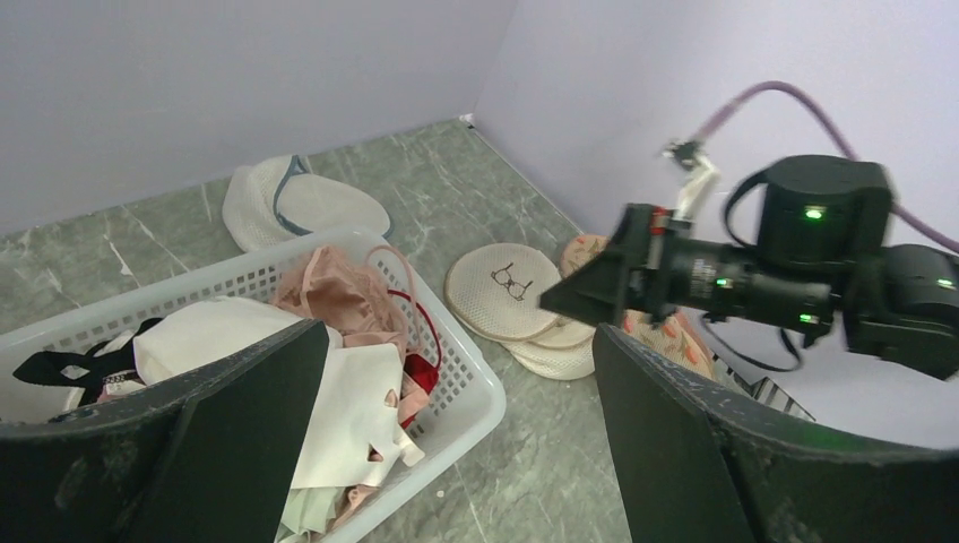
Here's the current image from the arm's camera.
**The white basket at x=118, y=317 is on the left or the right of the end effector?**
left

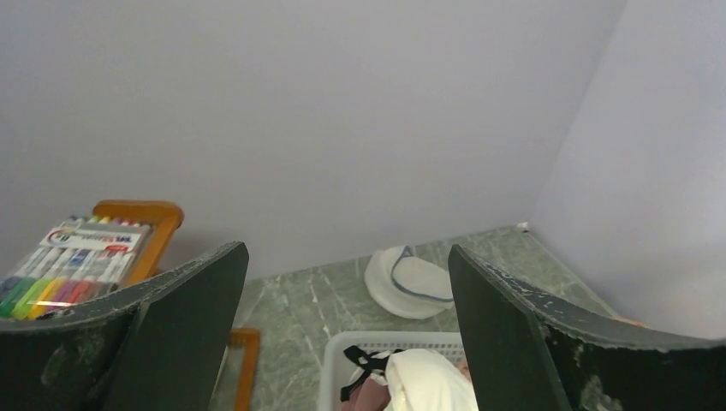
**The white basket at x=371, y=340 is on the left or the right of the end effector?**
right

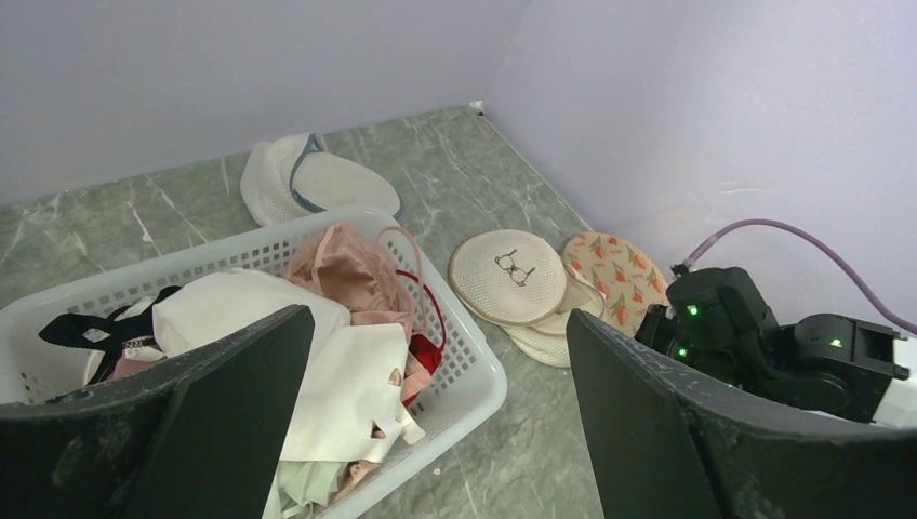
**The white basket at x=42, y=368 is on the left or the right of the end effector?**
left

